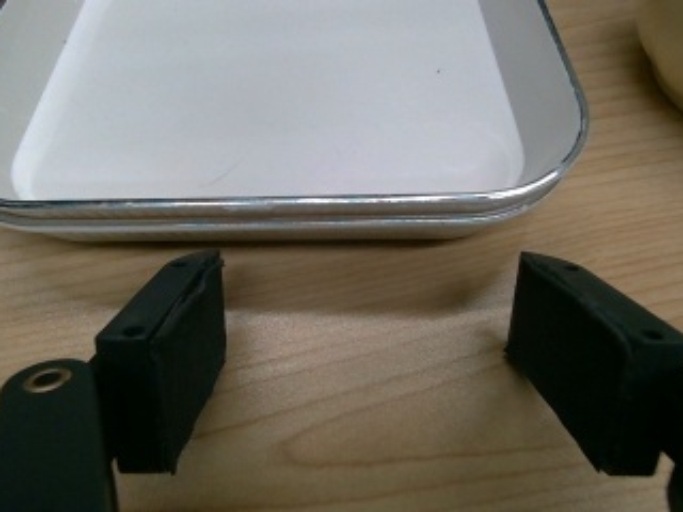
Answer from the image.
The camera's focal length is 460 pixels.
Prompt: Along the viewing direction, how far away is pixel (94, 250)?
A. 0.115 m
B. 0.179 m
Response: A

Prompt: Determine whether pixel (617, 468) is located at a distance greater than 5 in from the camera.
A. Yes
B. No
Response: B

